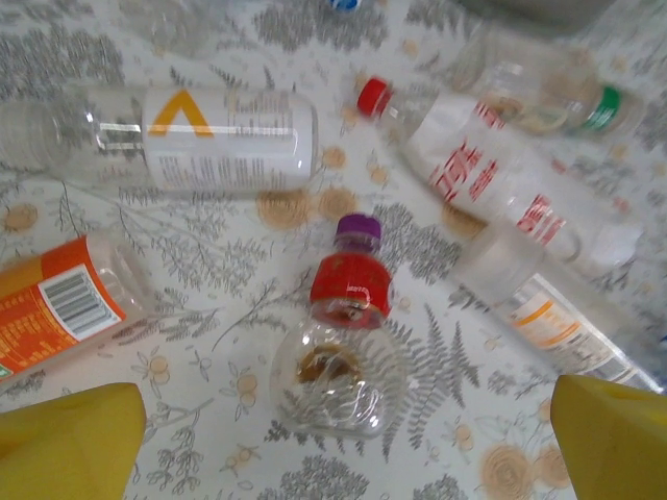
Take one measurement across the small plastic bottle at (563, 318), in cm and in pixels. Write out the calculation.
Real size: about 5.4 cm
Opposite edges: (539, 349), (589, 288)
Size in pixels = sqrt((589 - 539)^2 + (349 - 288)^2) = 79 px
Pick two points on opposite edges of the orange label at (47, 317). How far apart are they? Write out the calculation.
Real size: about 5.0 cm
Opposite edges: (21, 264), (64, 349)
Size in pixels = sqrt((64 - 21)^2 + (349 - 264)^2) = 95 px
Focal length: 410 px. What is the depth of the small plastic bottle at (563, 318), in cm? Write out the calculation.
Distance from the camera = focal length * real size / size in pixels = 410 * 5.4 / 79 = 28.0 cm
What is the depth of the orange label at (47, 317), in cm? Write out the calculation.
Distance from the camera = focal length * real size / size in pixels = 410 * 5.0 / 95 = 21.6 cm
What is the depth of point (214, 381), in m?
0.264
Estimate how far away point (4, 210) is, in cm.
26.6
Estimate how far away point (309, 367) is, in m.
0.275
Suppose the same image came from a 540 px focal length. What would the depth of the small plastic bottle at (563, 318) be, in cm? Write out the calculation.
Distance from the camera = focal length * real size / size in pixels = 540 * 5.4 / 79 = 36.9 cm
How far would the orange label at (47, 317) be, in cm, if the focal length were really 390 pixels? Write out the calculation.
Distance from the camera = focal length * real size / size in pixels = 390 * 5.0 / 95 = 20.5 cm
